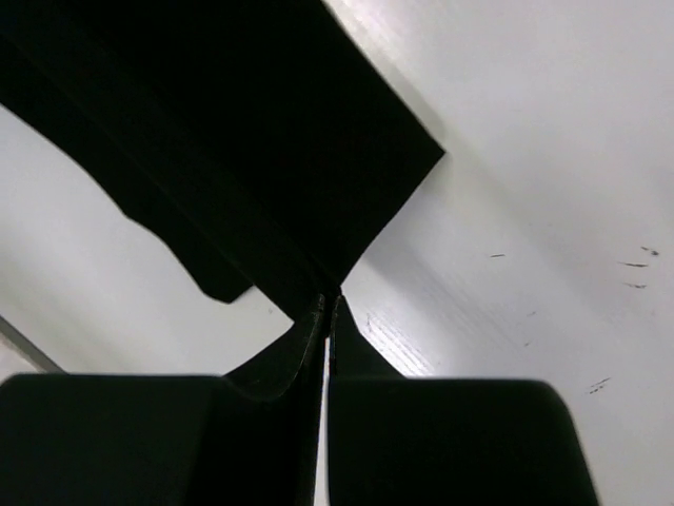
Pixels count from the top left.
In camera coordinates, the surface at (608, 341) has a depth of 26.5 cm.
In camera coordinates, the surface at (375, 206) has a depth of 25.6 cm.
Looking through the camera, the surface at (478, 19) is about 21.7 cm away.
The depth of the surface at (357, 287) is 28.3 cm.
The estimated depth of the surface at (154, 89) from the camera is 24.7 cm.
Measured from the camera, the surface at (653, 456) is 28.8 cm away.
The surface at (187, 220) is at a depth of 28.5 cm.
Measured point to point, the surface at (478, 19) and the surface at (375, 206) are 11.5 cm apart.
